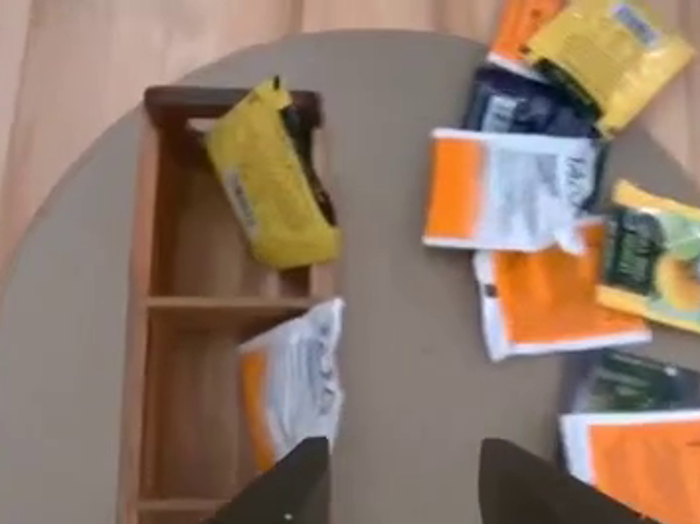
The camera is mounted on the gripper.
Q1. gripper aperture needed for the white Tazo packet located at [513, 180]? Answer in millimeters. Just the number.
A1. 79

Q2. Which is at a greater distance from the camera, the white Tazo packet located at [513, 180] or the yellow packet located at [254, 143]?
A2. white Tazo packet

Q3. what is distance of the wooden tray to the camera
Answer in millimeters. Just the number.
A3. 293

